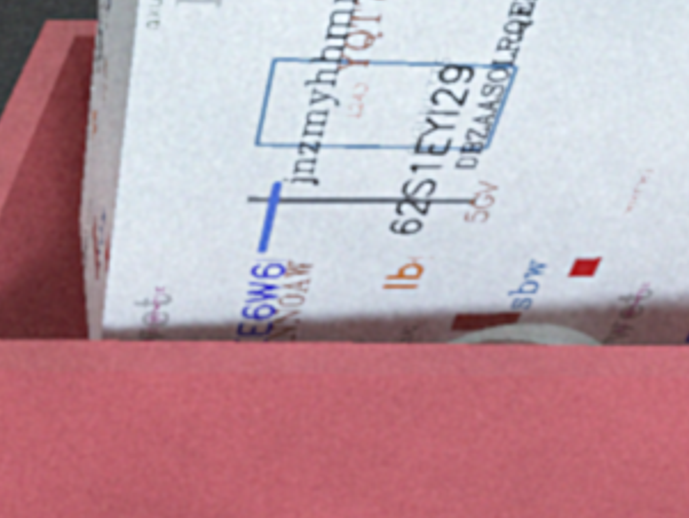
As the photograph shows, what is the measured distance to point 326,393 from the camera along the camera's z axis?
1.150ft

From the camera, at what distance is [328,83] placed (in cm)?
32.2

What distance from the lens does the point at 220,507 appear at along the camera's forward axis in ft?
1.222

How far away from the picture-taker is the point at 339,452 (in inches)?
14.21

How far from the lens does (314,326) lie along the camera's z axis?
1.273 ft

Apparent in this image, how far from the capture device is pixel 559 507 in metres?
0.369
